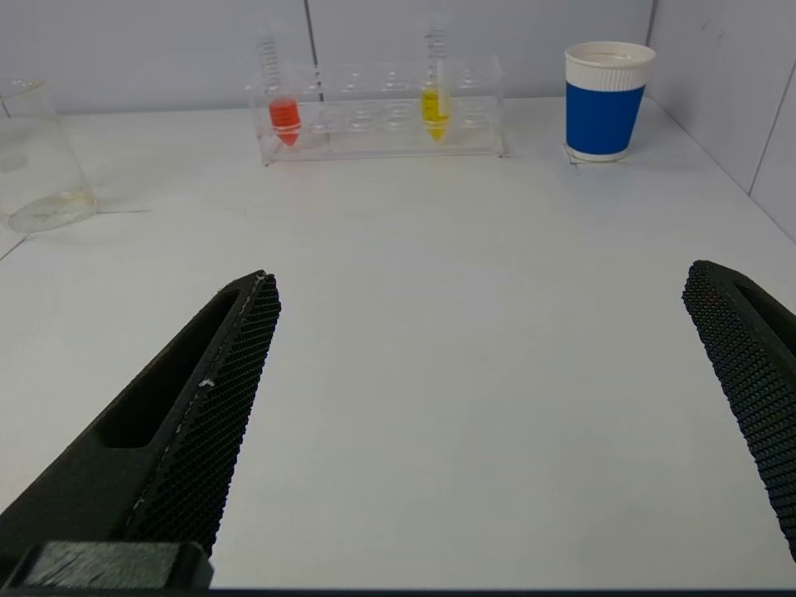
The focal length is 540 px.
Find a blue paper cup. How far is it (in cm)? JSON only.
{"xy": [607, 65], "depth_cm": 44.5}
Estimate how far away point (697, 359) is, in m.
0.302
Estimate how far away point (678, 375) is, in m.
0.294
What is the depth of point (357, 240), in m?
0.415
